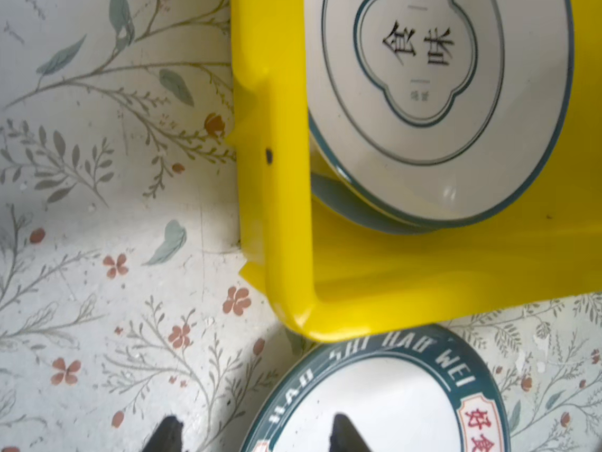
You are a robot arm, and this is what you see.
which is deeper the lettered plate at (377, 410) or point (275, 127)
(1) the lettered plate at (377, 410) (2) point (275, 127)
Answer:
1
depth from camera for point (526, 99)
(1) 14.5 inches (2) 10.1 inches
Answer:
2
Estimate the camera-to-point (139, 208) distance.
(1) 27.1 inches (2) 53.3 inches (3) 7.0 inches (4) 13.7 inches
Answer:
3
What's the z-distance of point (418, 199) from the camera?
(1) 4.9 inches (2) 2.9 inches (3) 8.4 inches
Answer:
3
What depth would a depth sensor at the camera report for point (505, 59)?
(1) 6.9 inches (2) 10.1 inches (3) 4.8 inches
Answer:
2
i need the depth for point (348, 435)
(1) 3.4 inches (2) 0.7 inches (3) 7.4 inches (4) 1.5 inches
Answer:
1
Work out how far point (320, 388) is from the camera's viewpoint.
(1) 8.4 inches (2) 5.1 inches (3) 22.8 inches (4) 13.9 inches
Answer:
1
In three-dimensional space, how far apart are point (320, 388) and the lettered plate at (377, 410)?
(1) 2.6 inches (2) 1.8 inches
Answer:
2
